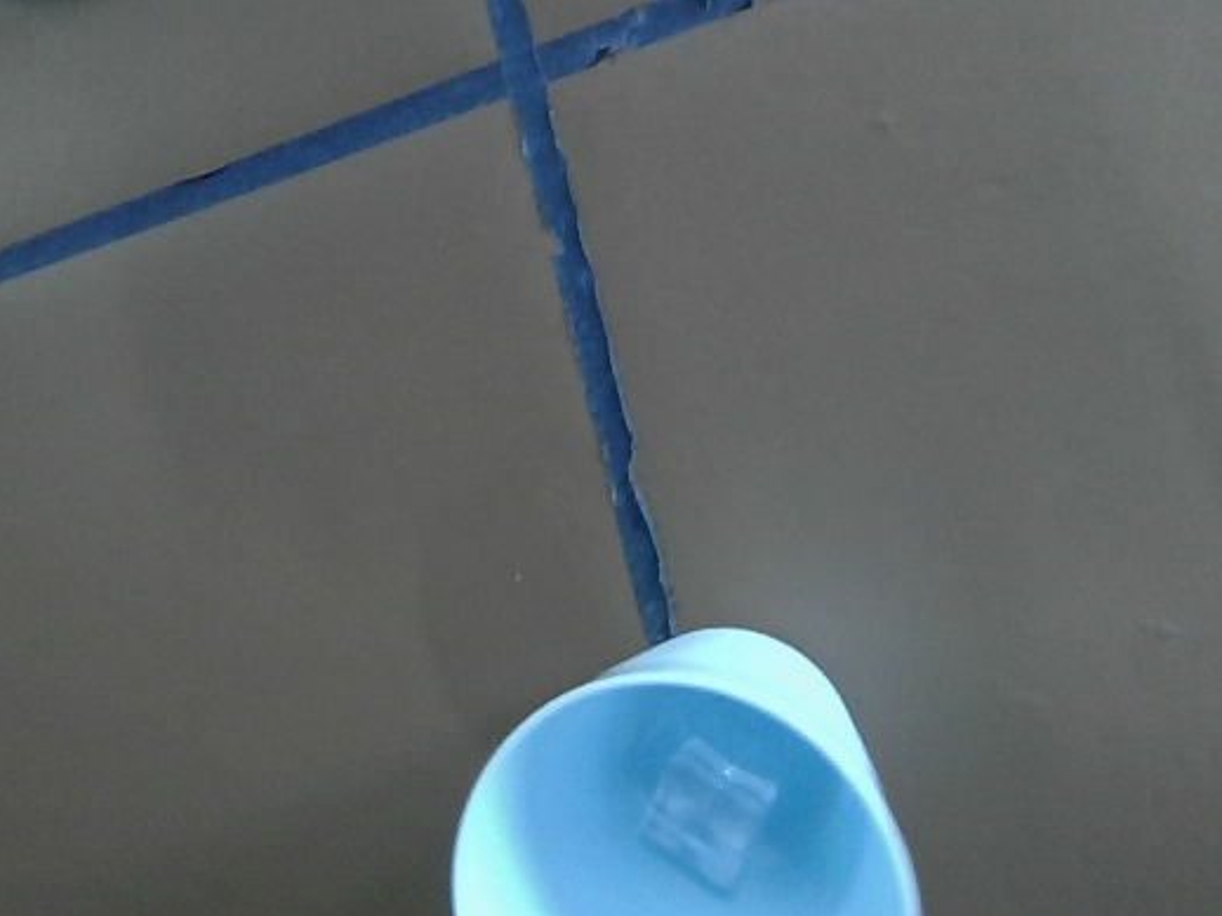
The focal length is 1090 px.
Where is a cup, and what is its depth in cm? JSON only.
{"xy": [691, 797], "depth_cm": 24.3}
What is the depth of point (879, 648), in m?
0.248
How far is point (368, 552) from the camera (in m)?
0.285
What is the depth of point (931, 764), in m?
0.245
